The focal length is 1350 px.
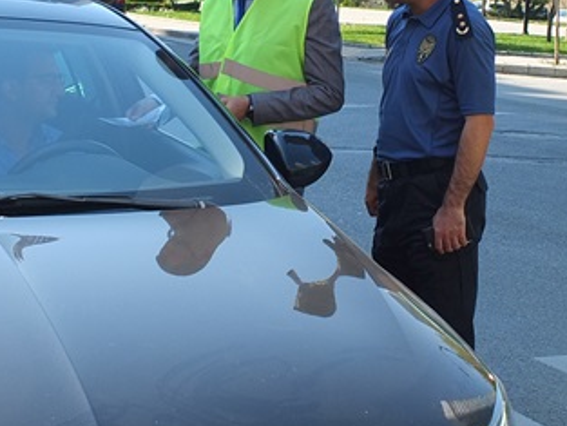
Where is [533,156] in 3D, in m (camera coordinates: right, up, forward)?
(2.54, 0.57, 13.65)

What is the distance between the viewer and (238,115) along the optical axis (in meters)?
5.01

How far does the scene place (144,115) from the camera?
3967mm

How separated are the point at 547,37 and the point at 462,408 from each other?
39921 millimetres

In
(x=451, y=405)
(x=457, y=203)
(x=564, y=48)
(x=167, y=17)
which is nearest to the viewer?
(x=451, y=405)

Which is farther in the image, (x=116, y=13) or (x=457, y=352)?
(x=116, y=13)

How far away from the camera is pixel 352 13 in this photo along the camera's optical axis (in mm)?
56953

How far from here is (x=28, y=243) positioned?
3.03 m

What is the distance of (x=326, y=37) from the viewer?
16.8ft

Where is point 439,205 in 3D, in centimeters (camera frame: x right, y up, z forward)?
(52, 2, 453)

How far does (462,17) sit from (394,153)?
20.7 inches

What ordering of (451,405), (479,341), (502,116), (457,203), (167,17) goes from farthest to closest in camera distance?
(167,17) > (502,116) > (479,341) > (457,203) > (451,405)

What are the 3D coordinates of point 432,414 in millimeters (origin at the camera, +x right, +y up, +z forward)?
(279, -376, 2551)

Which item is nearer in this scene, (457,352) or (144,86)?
(457,352)

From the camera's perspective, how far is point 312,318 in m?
2.82

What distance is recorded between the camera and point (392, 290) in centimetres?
317

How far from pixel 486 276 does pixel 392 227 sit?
3367mm

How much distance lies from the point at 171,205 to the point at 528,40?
36919mm

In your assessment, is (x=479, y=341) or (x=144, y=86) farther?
(x=479, y=341)

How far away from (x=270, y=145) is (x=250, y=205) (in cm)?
68

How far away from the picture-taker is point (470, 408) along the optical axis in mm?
2648

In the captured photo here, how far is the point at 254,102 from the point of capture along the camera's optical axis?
5.03 metres

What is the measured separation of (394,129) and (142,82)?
96 centimetres
